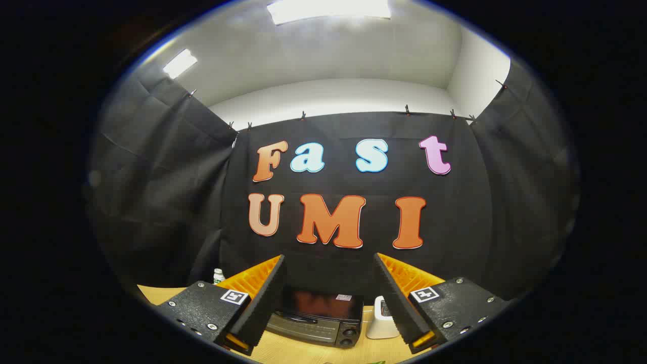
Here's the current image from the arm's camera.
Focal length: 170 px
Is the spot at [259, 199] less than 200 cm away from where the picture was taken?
Yes

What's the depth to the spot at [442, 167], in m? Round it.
About 0.74 m

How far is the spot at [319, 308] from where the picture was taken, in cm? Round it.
About 62 cm

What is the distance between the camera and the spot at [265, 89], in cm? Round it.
About 224 cm

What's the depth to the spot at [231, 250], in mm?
About 890 mm

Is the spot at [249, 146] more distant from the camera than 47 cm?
Yes

